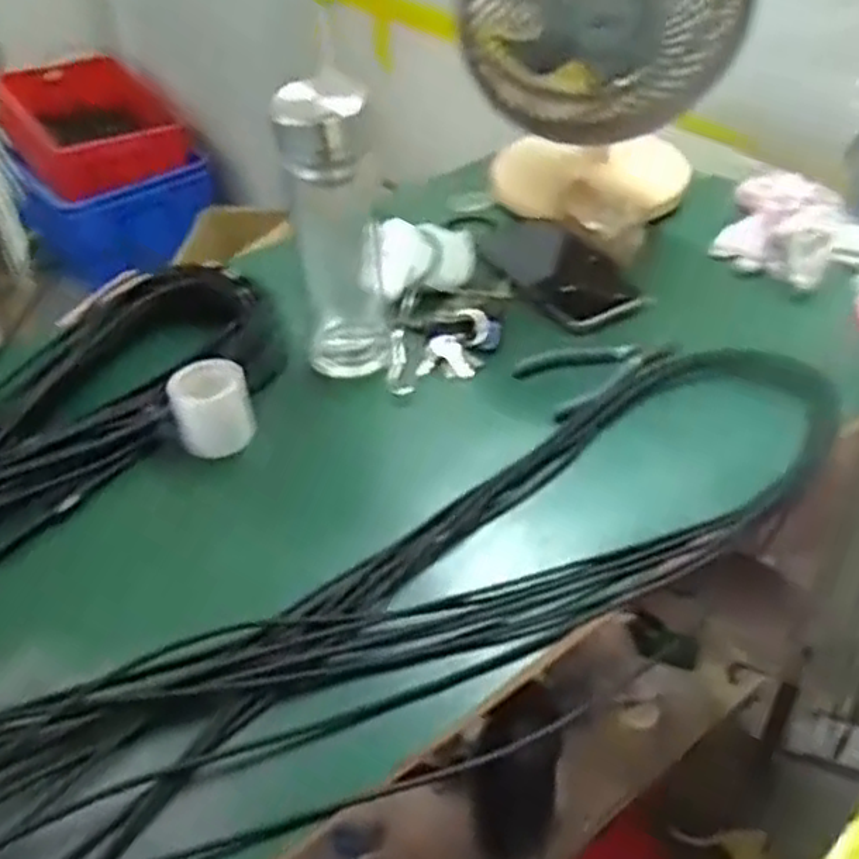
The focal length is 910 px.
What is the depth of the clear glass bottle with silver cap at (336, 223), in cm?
66.1
